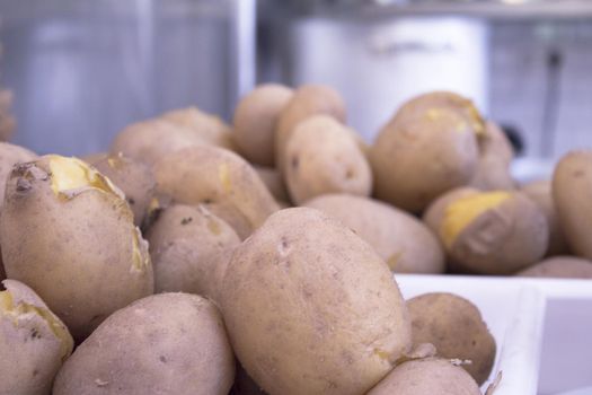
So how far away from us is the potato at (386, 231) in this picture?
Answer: 30.2 inches
